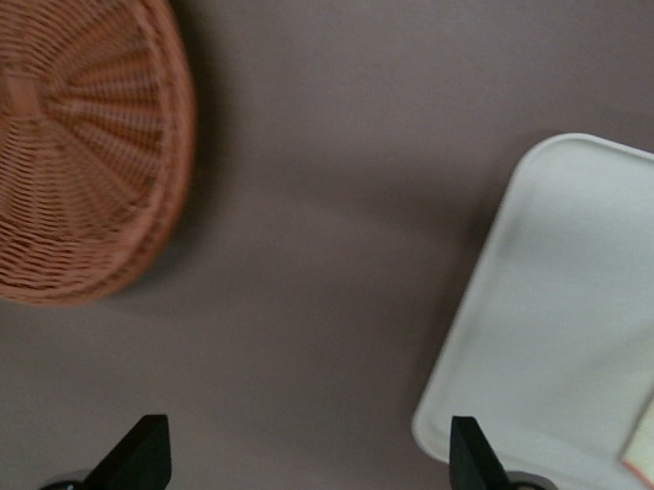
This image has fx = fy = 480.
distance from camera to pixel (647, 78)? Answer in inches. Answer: 10.8 inches
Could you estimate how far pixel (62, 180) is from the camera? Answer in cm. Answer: 37.4 centimetres
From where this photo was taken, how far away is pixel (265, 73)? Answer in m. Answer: 0.325 metres
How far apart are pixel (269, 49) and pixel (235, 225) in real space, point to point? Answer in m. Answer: 0.125 metres
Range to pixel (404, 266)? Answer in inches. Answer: 13.5 inches
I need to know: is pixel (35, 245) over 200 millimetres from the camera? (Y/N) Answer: Y
